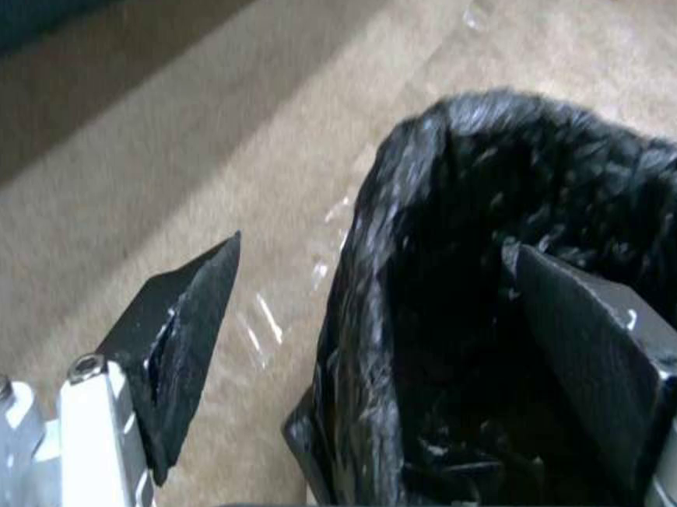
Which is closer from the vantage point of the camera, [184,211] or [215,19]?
[184,211]

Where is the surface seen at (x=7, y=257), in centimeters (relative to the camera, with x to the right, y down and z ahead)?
(-32.2, 0.3, 37.5)

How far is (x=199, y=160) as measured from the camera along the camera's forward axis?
0.477 metres

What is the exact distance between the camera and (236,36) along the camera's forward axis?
586 millimetres

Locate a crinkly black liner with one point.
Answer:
(535, 183)

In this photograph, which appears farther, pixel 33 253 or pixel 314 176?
pixel 314 176

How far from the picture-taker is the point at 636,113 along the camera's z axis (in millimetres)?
790

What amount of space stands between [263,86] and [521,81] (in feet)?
1.628

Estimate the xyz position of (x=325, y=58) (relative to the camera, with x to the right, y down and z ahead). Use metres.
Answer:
(-0.020, -0.234, 0.612)

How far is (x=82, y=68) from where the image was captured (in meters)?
0.492

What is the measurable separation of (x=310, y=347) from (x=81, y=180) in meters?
0.290

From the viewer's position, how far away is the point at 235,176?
0.480 meters

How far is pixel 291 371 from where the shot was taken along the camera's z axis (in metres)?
0.395

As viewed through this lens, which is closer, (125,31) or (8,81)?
(8,81)

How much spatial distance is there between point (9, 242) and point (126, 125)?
0.156m

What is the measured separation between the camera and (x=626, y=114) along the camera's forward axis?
775 mm

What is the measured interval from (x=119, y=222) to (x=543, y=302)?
43.3cm

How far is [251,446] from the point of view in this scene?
35.6 cm
